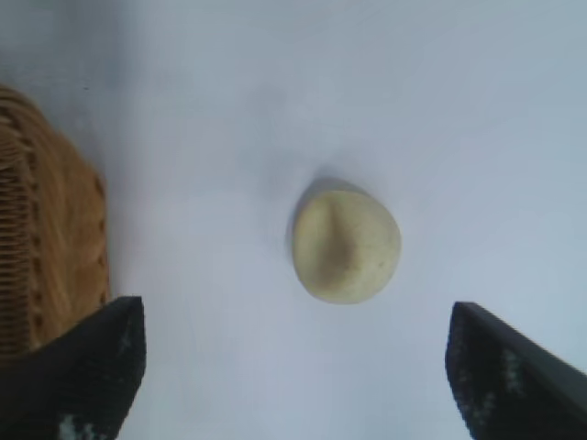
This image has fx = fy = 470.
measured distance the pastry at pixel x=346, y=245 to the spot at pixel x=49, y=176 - 16 centimeters
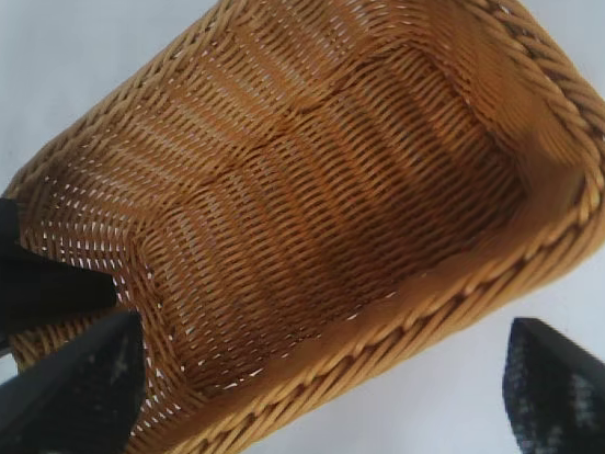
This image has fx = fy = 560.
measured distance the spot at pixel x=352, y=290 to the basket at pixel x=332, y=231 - 3 centimeters
